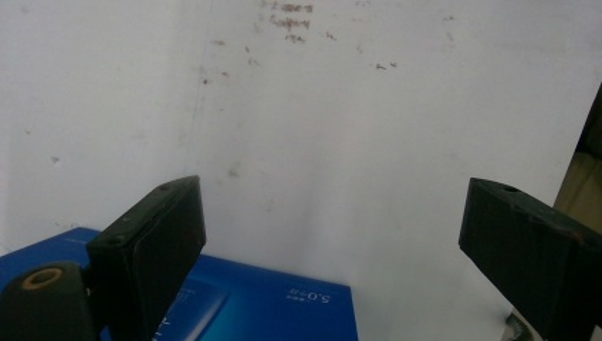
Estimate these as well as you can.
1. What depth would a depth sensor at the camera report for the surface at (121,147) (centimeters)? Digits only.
25.7
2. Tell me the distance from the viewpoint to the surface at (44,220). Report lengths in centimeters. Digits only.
27.3
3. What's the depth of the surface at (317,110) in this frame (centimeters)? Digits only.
24.2
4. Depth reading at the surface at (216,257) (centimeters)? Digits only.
26.6
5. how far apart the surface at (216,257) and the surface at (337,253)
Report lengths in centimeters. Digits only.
10.4
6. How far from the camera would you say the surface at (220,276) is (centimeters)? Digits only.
24.1
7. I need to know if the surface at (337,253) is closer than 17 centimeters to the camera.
no
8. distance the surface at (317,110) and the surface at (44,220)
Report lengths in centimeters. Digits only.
26.0
